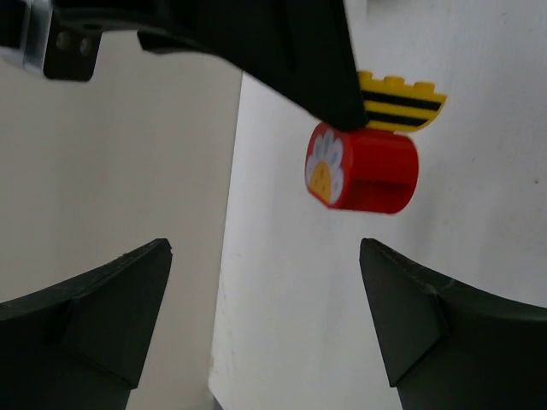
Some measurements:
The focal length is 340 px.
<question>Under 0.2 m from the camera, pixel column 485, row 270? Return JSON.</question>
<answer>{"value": false}</answer>
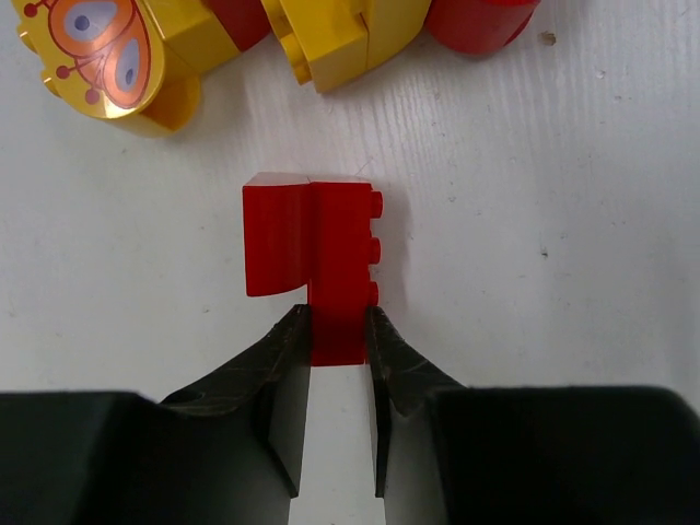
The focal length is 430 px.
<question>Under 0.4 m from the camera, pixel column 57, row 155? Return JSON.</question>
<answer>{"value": true}</answer>
